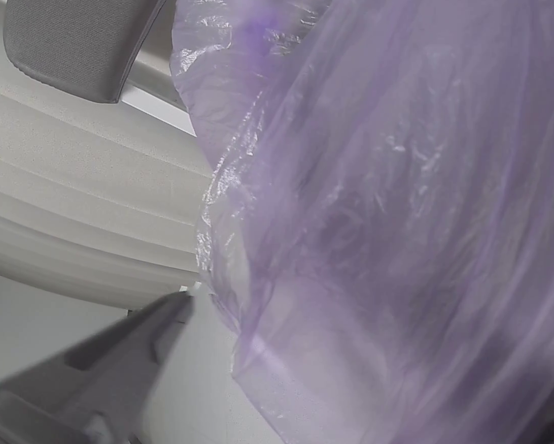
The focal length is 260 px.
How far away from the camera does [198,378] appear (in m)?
1.17

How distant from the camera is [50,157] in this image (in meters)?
0.40

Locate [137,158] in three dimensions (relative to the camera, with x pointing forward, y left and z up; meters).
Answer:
(0.461, 0.271, 0.112)

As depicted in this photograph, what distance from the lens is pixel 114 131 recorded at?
0.35 m

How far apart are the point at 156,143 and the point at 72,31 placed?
0.21 meters

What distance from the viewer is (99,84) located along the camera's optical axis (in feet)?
0.80

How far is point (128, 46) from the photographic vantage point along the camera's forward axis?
234 millimetres

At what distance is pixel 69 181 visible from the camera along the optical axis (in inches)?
18.37

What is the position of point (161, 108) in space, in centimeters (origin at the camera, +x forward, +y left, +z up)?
(29.8, 15.1, 13.9)

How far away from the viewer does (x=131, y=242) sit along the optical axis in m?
0.74

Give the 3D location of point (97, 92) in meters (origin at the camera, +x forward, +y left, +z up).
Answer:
(0.248, 0.217, 0.142)

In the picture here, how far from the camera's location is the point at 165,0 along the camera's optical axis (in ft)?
0.73

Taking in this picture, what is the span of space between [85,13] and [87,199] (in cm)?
44.9

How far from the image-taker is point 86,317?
72.01 inches
